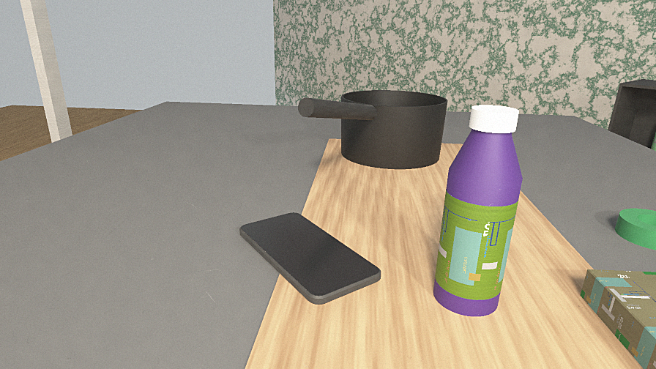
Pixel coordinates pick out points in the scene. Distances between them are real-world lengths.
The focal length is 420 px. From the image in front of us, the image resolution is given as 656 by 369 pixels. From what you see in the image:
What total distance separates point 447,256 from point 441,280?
0.075 feet

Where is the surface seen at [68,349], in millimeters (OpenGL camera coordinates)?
(-171, -109, -274)

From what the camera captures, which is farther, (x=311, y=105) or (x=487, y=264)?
(x=311, y=105)

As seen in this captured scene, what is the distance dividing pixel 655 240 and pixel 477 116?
28.2 centimetres

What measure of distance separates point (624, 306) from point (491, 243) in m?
0.099

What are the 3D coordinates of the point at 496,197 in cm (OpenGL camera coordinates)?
(11.2, -0.9, -27.6)

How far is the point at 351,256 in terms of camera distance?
1.221 ft

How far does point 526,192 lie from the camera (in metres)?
0.556

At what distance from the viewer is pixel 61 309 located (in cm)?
31.2

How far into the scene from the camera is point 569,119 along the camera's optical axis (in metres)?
1.020

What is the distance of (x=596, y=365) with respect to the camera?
26.7cm

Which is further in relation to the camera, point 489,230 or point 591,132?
point 591,132

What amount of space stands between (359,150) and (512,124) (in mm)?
380

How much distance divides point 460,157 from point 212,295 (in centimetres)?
21.8

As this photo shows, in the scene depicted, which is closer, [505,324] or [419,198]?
[505,324]

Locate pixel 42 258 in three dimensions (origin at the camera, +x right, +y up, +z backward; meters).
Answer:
(-0.259, -0.068, -0.378)

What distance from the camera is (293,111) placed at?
1.053 metres

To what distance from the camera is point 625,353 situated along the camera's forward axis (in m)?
0.277

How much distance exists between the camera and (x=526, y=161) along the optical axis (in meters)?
0.687

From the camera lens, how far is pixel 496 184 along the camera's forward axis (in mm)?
273

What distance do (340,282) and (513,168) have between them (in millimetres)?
156

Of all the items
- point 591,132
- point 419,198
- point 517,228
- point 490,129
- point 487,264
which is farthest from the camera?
point 591,132

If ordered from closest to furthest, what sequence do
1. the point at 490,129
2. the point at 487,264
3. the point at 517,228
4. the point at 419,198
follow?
the point at 490,129
the point at 487,264
the point at 517,228
the point at 419,198
